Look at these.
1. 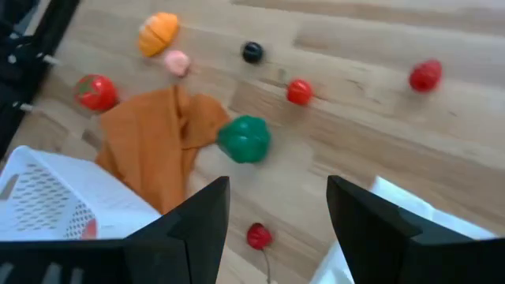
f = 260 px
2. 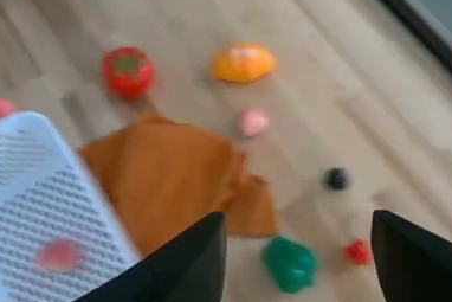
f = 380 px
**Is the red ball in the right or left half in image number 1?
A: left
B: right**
B

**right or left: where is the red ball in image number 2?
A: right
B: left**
A

